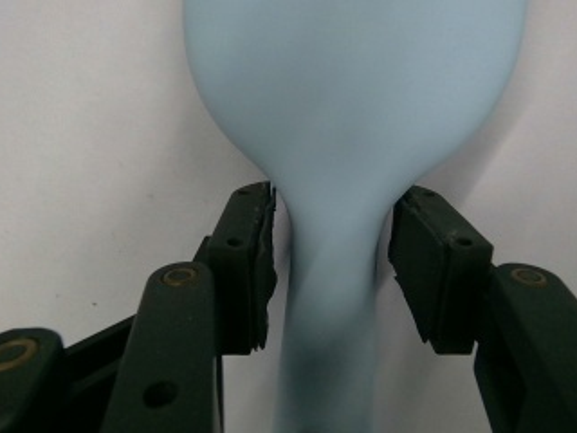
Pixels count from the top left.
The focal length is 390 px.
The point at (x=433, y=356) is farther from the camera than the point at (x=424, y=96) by 5 centimeters.
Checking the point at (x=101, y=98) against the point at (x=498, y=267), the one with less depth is the point at (x=498, y=267).
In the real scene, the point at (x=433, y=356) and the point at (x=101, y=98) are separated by 13 centimeters, point to point.
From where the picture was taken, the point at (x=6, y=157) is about 13 centimeters away.
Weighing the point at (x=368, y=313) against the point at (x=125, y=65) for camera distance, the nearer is the point at (x=368, y=313).
